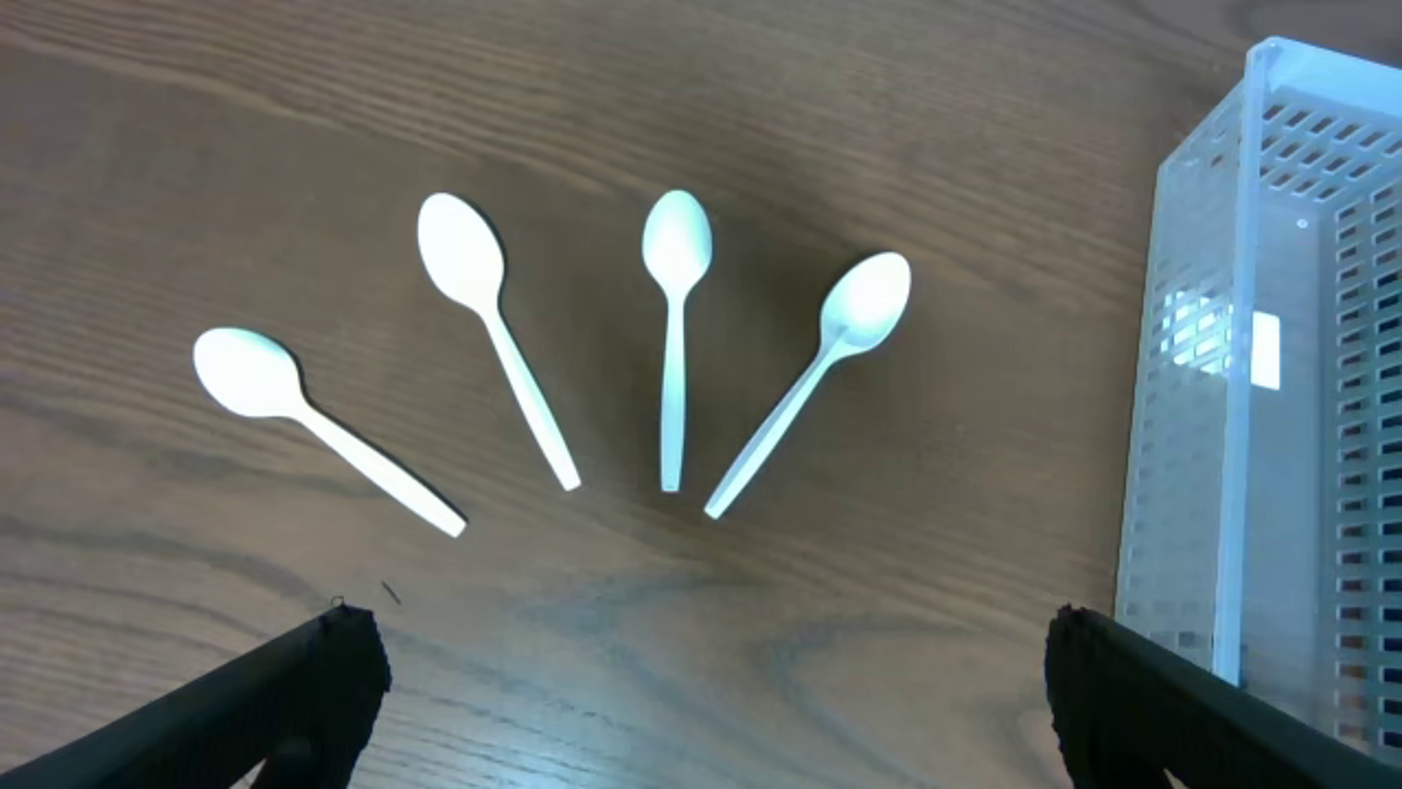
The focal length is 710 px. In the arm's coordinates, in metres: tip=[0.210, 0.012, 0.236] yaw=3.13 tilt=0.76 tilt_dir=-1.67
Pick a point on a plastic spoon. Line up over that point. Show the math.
Plastic spoon: at (680, 231)
Where the gripper would land: (660, 626)
Offset right in the picture ~ 0.004 m
Offset up in the picture ~ 0.201 m
Picture right, in the arm's axes = (cos(yaw), sin(yaw)) = (cos(3.13), sin(3.13)) = (-1.000, 0.012)
Picture up, in the arm's axes = (-sin(yaw), cos(yaw)) = (-0.012, -1.000)
Move = offset right * picture right + offset up * picture up = 0.004 * (-1.000, 0.012) + 0.201 * (-0.012, -1.000) = (-0.006, -0.201) m
Target = tip + move = (0.210, 0.012) + (-0.006, -0.201) = (0.204, -0.189) m
Length of the move = sqrt((-0.006)**2 + (-0.201)**2) = 0.201 m
Lined up already (within 0.02 m)? 0.201 >= 0.02, so no
